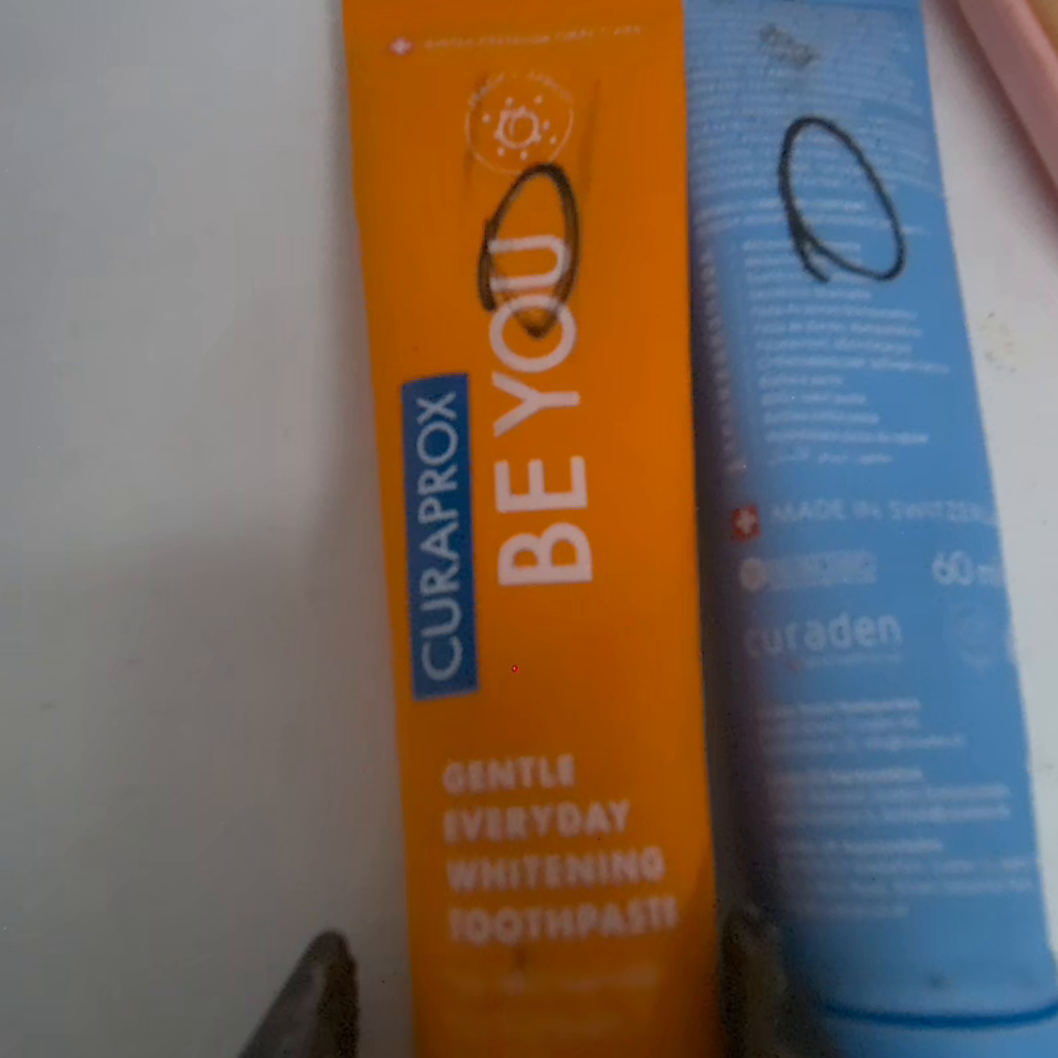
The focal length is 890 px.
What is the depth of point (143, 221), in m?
0.113
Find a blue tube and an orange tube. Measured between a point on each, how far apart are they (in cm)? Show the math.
Blue tube: pixel (860, 634), depth ~ 9.3 cm
Orange tube: pixel (517, 85), depth ~ 11.1 cm
Offset across the image ~ 7.1 cm
Depth offset = 11.1 - 9.3 = 1.8 cm
Straight-line distance = sqrt(offset across the image**2 + depth offset**2) = sqrt(7.1**2 + 1.8**2) = 7.3 cm
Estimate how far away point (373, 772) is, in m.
0.105
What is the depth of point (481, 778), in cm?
8.4
